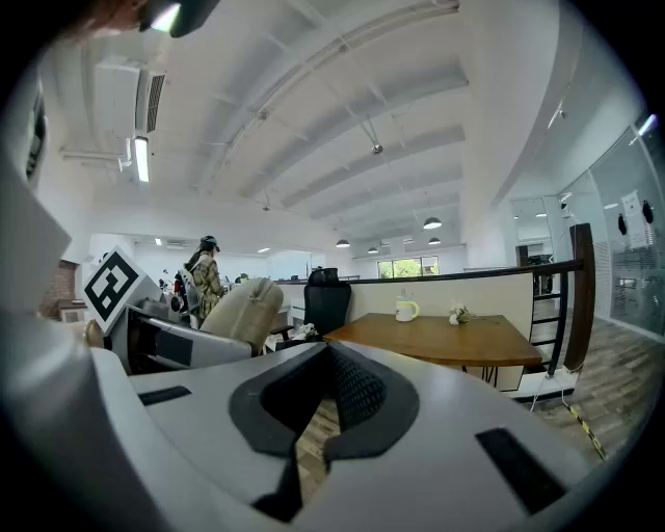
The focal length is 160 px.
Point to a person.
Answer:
[206, 276]

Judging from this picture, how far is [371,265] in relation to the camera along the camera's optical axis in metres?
6.402

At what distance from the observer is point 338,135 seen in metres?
2.316

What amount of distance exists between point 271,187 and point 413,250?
221.15 inches

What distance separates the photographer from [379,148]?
1.947 meters

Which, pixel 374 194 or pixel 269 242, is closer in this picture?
pixel 374 194

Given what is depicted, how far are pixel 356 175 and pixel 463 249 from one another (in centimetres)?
478.0

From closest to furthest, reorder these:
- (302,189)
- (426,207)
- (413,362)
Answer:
(413,362) < (302,189) < (426,207)

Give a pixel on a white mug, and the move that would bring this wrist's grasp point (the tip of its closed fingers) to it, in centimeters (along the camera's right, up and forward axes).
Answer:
[405,311], offset (50.4, -25.8, 84.8)

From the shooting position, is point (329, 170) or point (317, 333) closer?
point (317, 333)

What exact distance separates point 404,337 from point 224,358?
0.842 meters

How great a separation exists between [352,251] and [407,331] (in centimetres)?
582.0

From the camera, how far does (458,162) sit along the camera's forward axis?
2803 millimetres

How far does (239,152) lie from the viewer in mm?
2275

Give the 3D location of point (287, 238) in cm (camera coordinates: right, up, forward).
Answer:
(-149.8, 89.6, 529.9)

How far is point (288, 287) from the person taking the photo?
6.517ft

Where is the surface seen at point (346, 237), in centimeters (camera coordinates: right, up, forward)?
(67.9, 113.4, 653.7)

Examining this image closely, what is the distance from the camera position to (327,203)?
493.2cm

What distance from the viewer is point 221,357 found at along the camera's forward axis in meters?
0.092
